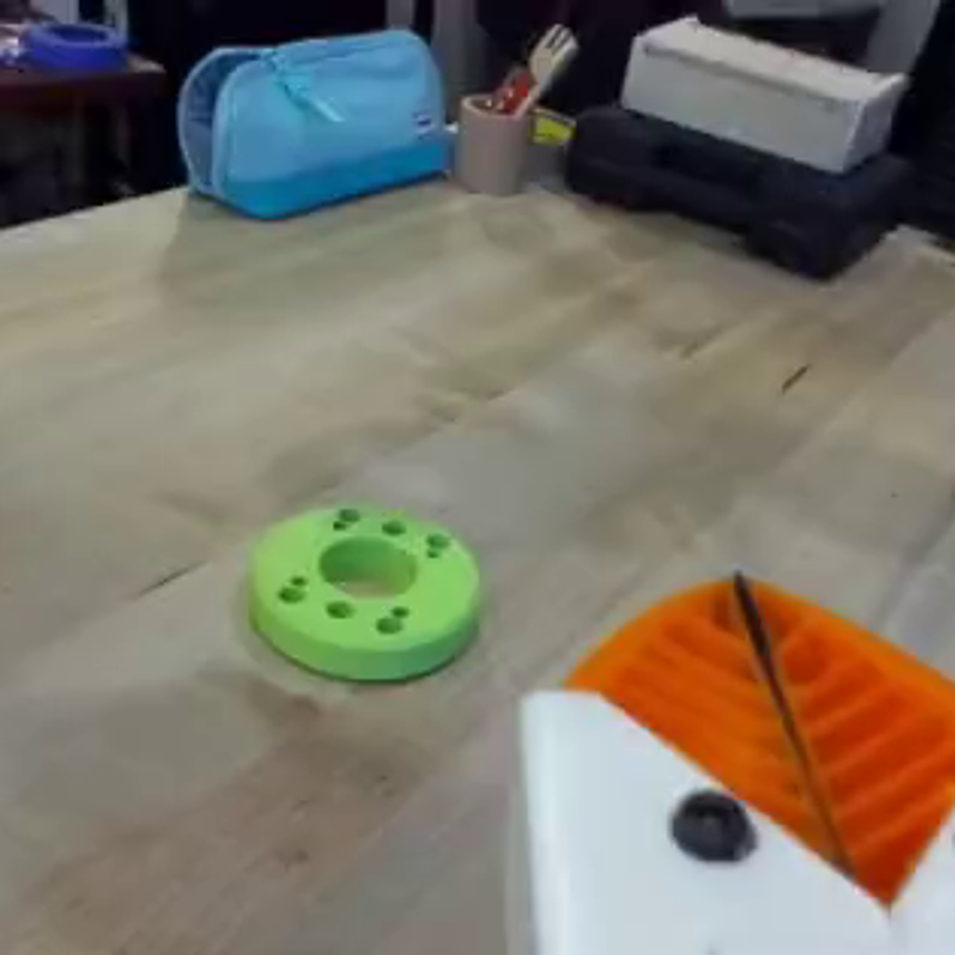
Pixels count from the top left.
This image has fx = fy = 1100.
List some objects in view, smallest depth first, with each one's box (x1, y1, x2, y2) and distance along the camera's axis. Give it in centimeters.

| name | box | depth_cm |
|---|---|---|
| green round disc | [249, 506, 482, 682] | 41.4 |
| light blue pencil case | [179, 30, 452, 218] | 75.4 |
| white box | [622, 18, 906, 173] | 84.3 |
| pen cup | [452, 94, 534, 194] | 86.5 |
| blue tape roll | [21, 24, 127, 73] | 133.7 |

